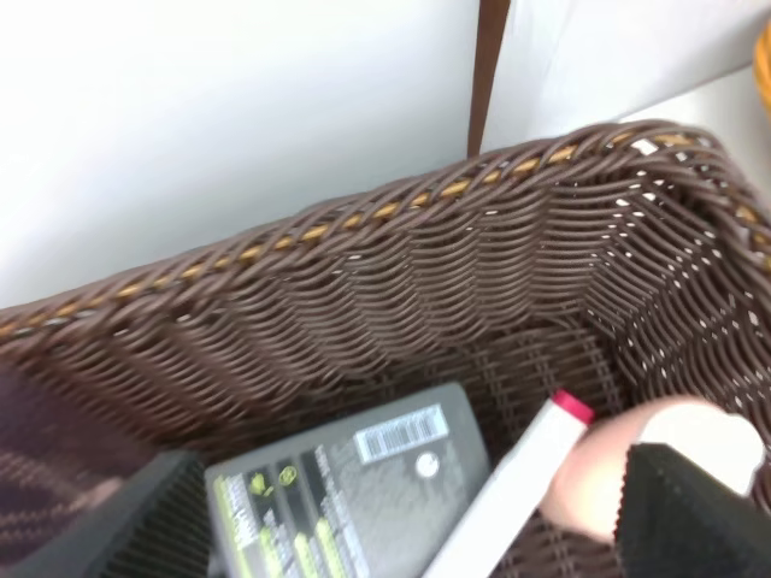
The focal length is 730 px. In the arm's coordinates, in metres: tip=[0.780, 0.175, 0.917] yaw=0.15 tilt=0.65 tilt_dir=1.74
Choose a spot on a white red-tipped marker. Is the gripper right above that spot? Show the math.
White red-tipped marker: at (512, 488)
Where the gripper would land: (409, 475)
Offset right in the picture ≈ 0.033 m
Offset up in the picture ≈ -0.005 m
Picture right, in the arm's axes = (cos(yaw), sin(yaw)) = (cos(0.15), sin(0.15)) = (0.989, 0.149)
Picture up, in the arm's axes = (-sin(yaw), cos(yaw)) = (-0.149, 0.989)
Move = offset right × picture right + offset up × picture up = 0.033 × (0.989, 0.149) + (-0.005) × (-0.149, 0.989) = (0.033, 0.000) m
Goal = tip + move = (0.780, 0.175) + (0.033, 0.000) = (0.813, 0.175) m
Length of the move = √(0.033² + 0.000²) = 0.033 m
Lined up (within 0.02 m)? 0.033 ≥ 0.02, so no
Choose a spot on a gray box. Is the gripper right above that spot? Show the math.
Gray box: at (351, 494)
Where the gripper would land: (409, 475)
Offset right in the picture ≈ -0.020 m
Offset up in the picture ≈ -0.006 m
Picture right, in the arm's axes = (cos(yaw), sin(yaw)) = (cos(0.15), sin(0.15)) = (0.989, 0.149)
Picture up, in the arm's axes = (-sin(yaw), cos(yaw)) = (-0.149, 0.989)
Move = offset right × picture right + offset up × picture up = -0.020 × (0.989, 0.149) + (-0.006) × (-0.149, 0.989) = (-0.019, -0.009) m
Goal = tip + move = (0.780, 0.175) + (-0.019, -0.009) = (0.761, 0.166) m
Length of the move = √((-0.019)² + (-0.009)²) = 0.021 m
Lined up (within 0.02 m)? 0.021 ≥ 0.02, so no
